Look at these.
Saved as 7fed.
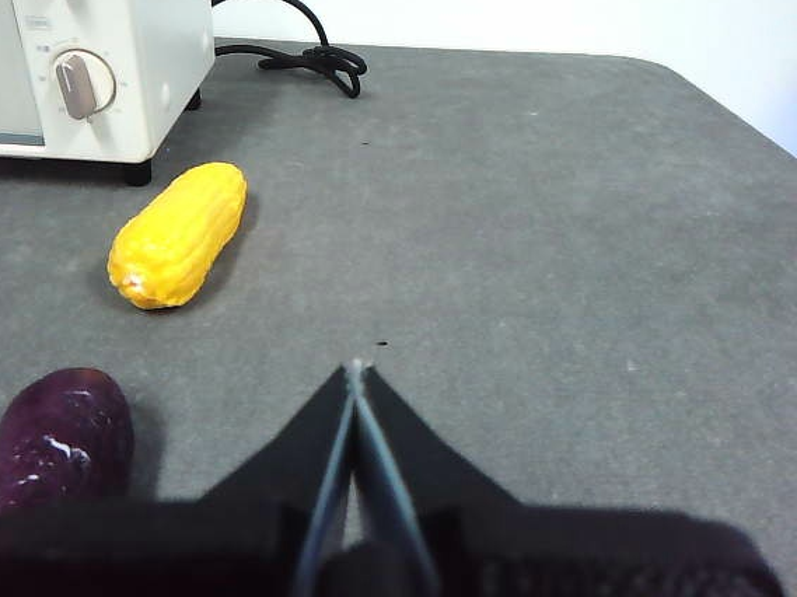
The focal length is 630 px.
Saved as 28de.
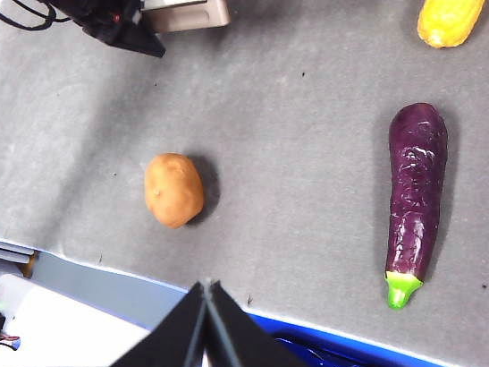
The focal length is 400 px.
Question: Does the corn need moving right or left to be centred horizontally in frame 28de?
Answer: left

